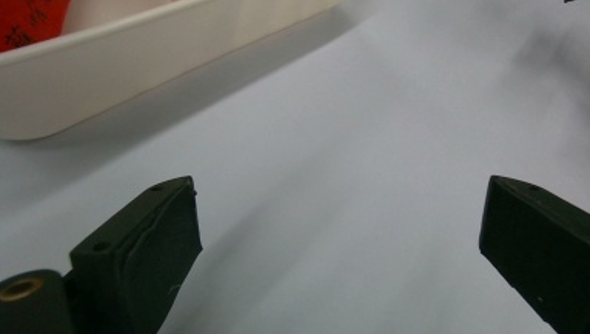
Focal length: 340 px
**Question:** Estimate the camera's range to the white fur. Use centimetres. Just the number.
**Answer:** White fur not found.

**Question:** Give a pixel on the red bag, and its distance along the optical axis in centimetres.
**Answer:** (17,17), 12.0 cm

